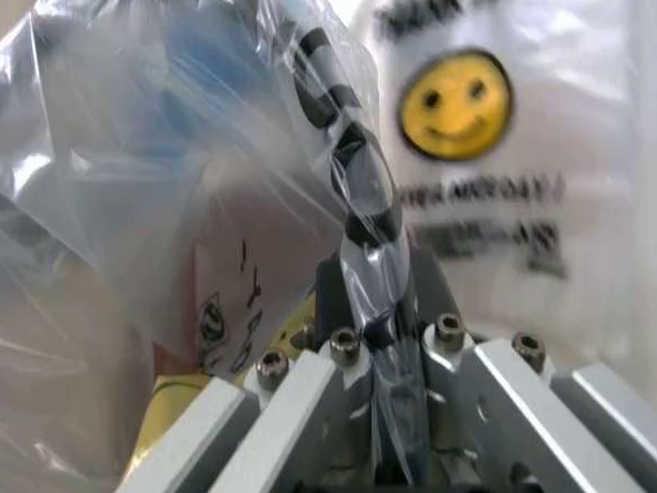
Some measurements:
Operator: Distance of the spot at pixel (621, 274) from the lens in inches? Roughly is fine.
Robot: Depth: 12 inches.
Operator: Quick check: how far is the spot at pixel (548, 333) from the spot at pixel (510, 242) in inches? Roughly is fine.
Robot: Estimated: 3 inches.
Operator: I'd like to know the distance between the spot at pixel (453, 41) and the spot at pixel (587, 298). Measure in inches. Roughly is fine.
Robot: Looks like 9 inches.
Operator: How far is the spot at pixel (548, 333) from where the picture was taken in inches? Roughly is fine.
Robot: 15 inches from the camera.
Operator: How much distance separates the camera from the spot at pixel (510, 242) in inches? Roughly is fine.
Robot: Close to 15 inches.
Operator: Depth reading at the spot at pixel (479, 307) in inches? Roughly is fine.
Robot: 17 inches from the camera.
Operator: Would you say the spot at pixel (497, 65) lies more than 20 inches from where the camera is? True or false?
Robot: false
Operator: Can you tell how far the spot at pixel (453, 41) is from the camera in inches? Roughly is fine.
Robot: About 14 inches.
